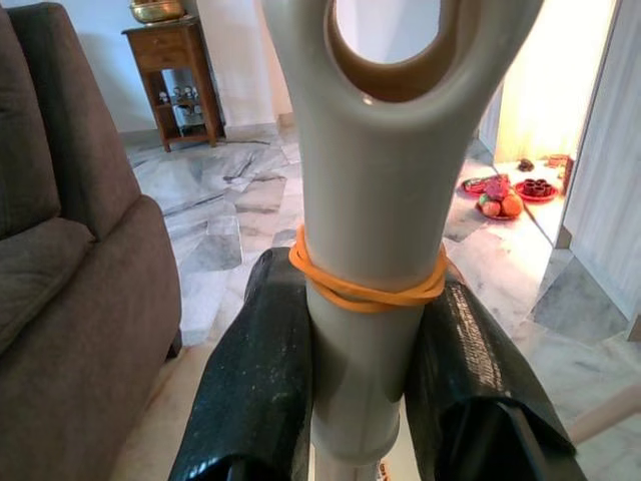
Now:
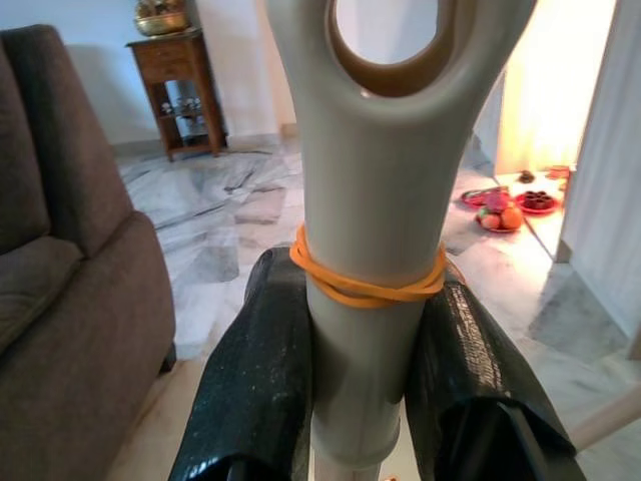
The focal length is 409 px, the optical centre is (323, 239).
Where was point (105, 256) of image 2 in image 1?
[115, 238]
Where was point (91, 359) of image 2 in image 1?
[104, 340]
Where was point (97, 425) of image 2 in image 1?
[110, 406]
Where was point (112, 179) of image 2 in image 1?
[120, 162]
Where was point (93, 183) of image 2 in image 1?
[103, 165]
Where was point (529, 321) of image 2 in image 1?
[531, 304]
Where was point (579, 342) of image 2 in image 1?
[580, 324]
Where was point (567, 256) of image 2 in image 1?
[567, 241]
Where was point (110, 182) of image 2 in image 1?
[119, 165]
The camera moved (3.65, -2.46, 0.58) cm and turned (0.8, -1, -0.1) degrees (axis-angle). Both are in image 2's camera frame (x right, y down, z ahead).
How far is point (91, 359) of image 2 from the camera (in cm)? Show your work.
Match in image 1: (104, 340)
Lens distortion: small
Without the rotation = (104, 340) rotated by (-0.8, 1, 0.1) degrees = (112, 345)
Disparity in x = 112 - 91 = 21 px
Pixels from centre = 112 - 323 = -211 px
Depth = (focal length * move right - pixels from centre * move ahead) / disparity = (409 * 3.65 - (-211) * 0.58) / 21 = (1492.85 - (-122.38)) / 21 = 1615.23 / 21 = 76.9 cm
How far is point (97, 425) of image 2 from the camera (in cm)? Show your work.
Match in image 1: (110, 406)
Lens distortion: small
Without the rotation = (110, 406) rotated by (-0.8, 1, 0.1) degrees = (118, 411)
Disparity in x = 118 - 97 = 21 px
Pixels from centre = 118 - 323 = -205 px
Depth = (focal length * move right - pixels from centre * move ahead) / disparity = (409 * 3.65 - (-205) * 0.58) / 21 = (1492.85 - (-118.9)) / 21 = 1611.75 / 21 = 76.8 cm
